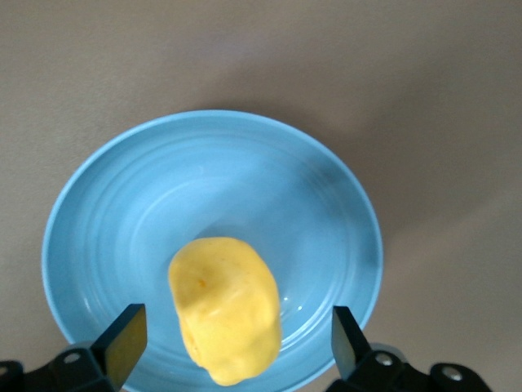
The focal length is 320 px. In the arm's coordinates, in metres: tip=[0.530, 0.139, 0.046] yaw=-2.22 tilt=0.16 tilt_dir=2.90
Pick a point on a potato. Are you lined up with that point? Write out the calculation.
Potato: at (227, 306)
Going straight down, the gripper lands at: (242, 300)
Gap right in the image ≈ -0.008 m
Gap up in the image ≈ -0.002 m
Image right, in the arm's axes = (cos(yaw), sin(yaw)) = (cos(-2.22), sin(-2.22)) = (-0.605, -0.797)
Image up, in the arm's axes = (-sin(yaw), cos(yaw)) = (0.797, -0.605)
Move = gap right × image right + gap up × image up = -0.008 × (-0.605, -0.797) + (-0.002) × (0.797, -0.605) = (0.003, 0.008) m
New position = tip + move = (0.530, 0.139) + (0.003, 0.008) = (0.533, 0.147) m
Length of the move = √(0.003² + 0.008²) = 0.009 m
Lined up (within 0.02 m)? 0.009 < 0.02, so yes
